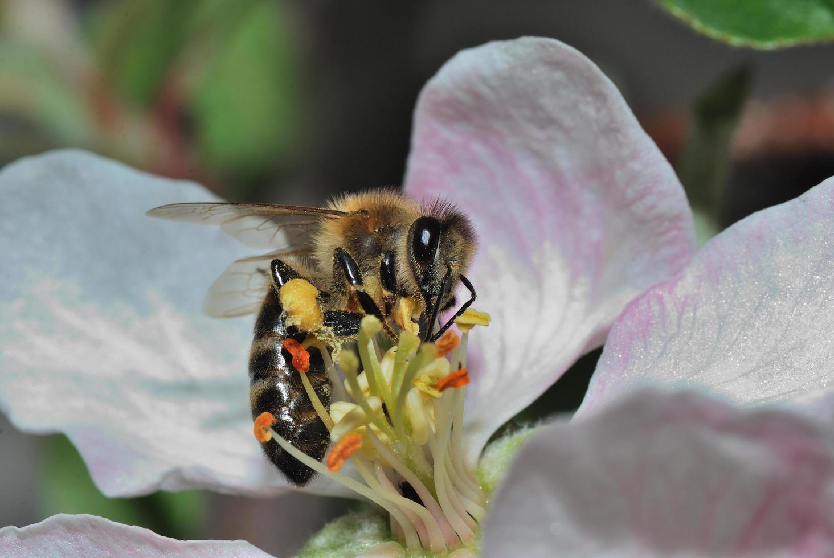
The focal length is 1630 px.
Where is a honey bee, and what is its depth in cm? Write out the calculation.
Position in the image: (348, 284)
Edge pixels: (250, 355), (443, 202)
Size in pixels = √((443 − 250)² + (355 − 202)²) = 246 px
Actual size ≈ 1.1 cm
Distance from the camera = focal length × actual size / size in pixels = 1630 × 1.1 / 246 = 7.3 cm
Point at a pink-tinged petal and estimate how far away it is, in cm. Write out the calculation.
Position in the image: (546, 208)
Edge pixels: (528, 37), (559, 374)
Size in pixels = √((559 − 528)² + (374 − 37)²) = 338 px
Actual size ≈ 1.6 cm
Distance from the camera = focal length × actual size / size in pixels = 1630 × 1.6 / 338 = 7.7 cm
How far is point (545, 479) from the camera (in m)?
0.06
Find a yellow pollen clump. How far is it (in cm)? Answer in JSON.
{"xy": [301, 304], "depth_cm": 7.2}
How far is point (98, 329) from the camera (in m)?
0.09
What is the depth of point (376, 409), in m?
0.07
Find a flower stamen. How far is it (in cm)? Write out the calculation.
Position in the image: (400, 431)
Edge pixels: (362, 319), (449, 550)
Size in pixels = √((449 − 362)² + (550 − 319)²) = 247 px
Actual size ≈ 1.1 cm
Distance from the camera = focal length × actual size / size in pixels = 1630 × 1.1 / 247 = 7.3 cm
